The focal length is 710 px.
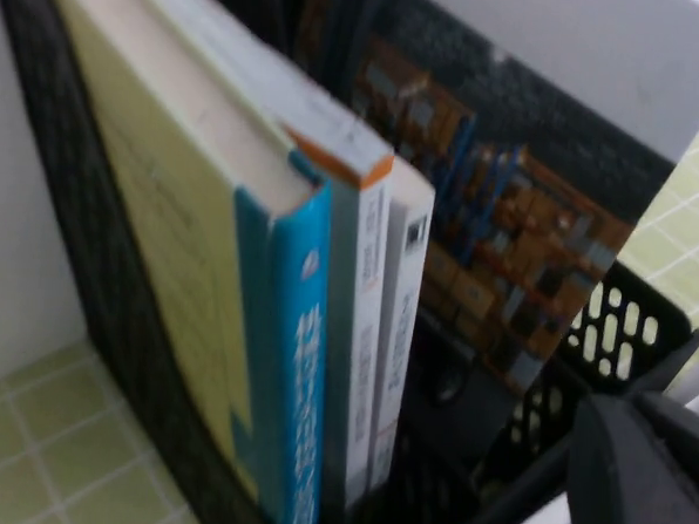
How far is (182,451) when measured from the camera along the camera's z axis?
37.7 centimetres

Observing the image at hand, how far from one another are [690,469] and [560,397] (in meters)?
0.353

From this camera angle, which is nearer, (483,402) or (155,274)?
(155,274)

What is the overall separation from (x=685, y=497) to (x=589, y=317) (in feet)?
1.238

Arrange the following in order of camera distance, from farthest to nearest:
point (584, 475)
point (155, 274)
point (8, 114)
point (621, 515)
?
point (8, 114), point (155, 274), point (584, 475), point (621, 515)

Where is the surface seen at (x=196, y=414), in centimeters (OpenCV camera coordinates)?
(-7.0, 7.0, 32.9)

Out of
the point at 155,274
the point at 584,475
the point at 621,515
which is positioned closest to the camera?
the point at 621,515

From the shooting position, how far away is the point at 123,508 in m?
0.410

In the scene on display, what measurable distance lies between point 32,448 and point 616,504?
42.3 centimetres

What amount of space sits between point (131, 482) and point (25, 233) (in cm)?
15.7

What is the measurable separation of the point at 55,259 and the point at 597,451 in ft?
1.295

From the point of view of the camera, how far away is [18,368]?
0.461 metres

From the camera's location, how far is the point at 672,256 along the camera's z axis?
1.898 feet

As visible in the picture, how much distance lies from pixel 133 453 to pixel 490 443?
0.215 m

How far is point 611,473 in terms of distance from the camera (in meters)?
0.090

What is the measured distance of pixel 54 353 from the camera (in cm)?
47.3

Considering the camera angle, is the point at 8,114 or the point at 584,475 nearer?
the point at 584,475

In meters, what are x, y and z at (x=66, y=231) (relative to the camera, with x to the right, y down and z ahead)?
(-0.161, -0.017, 0.409)

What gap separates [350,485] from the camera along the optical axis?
303 mm

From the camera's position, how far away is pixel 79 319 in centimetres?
46.9

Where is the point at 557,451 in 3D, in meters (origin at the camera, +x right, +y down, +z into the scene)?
(0.097, 0.088, 0.332)

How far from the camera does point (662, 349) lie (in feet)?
1.344
